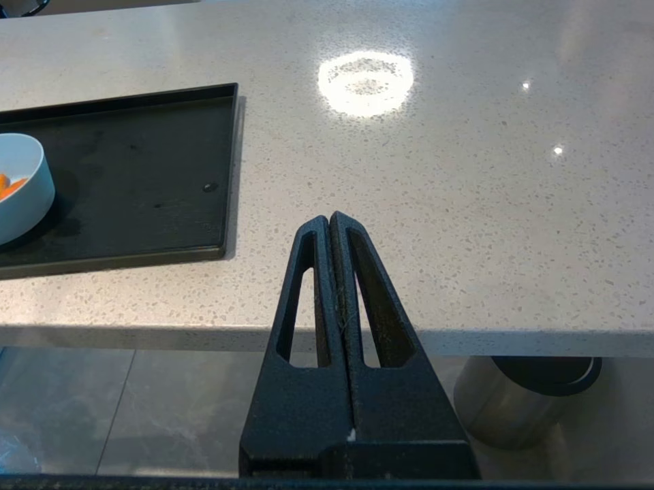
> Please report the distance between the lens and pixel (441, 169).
394 mm
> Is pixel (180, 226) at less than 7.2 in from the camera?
no
